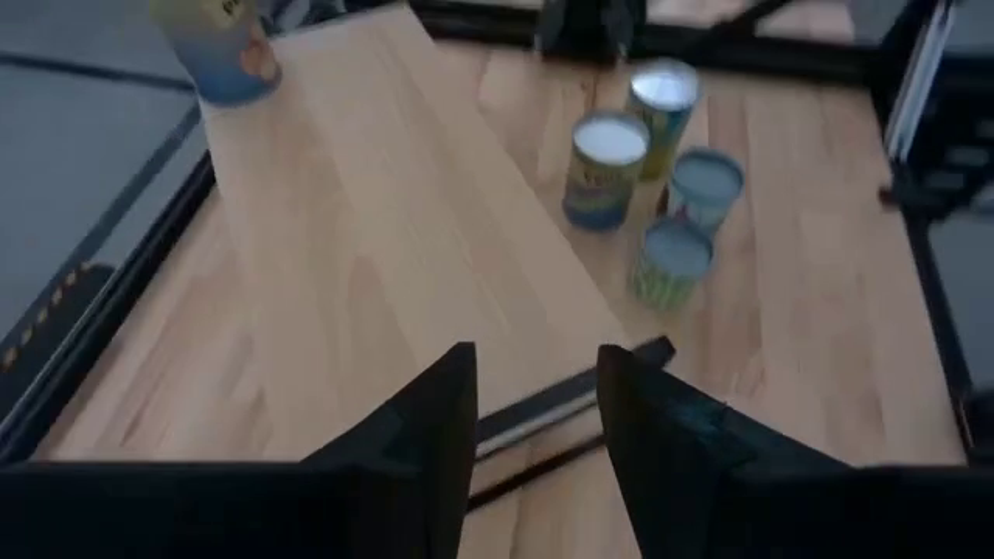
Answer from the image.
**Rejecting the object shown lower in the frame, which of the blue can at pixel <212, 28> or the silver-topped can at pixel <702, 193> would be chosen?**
the blue can

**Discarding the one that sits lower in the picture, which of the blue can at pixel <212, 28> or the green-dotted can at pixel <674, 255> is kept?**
the blue can

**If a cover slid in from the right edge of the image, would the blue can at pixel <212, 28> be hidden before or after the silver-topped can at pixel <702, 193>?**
after

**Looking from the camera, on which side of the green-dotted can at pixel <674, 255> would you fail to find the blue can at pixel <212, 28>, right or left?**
right

